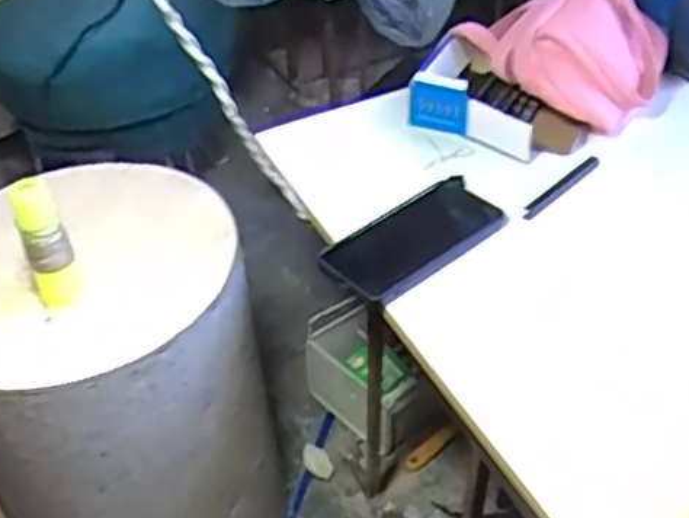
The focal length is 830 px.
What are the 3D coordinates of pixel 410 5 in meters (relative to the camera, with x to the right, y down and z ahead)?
(0.091, -0.350, 1.160)

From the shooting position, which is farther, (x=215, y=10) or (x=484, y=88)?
(x=215, y=10)

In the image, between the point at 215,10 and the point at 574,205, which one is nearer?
the point at 574,205

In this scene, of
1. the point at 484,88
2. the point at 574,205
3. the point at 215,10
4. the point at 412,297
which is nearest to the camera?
the point at 412,297

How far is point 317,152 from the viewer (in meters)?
0.965

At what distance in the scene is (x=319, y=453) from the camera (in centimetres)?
106.0

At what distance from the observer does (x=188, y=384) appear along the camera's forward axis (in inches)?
27.49

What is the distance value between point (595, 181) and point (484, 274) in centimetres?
14.4

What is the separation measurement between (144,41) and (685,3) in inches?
23.49

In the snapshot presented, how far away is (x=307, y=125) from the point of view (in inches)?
36.76

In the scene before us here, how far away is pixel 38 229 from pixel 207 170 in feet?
2.385

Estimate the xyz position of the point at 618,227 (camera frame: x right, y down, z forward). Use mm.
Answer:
(254, -29, 785)

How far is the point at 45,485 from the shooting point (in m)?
0.714

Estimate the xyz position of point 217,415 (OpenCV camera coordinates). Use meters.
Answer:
(-0.115, 0.142, 0.751)

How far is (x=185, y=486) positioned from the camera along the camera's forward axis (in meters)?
0.747

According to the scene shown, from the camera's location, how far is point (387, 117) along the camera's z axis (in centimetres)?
100.2

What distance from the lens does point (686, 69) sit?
846 mm

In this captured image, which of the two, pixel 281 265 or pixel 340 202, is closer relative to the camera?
pixel 340 202

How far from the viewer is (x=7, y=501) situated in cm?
74.6

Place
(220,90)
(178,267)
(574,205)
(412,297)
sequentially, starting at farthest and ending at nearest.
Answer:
(178,267) → (574,205) → (412,297) → (220,90)

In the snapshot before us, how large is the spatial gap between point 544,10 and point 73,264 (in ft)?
1.619

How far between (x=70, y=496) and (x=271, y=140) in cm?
40.9

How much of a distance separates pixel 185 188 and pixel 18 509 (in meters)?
0.353
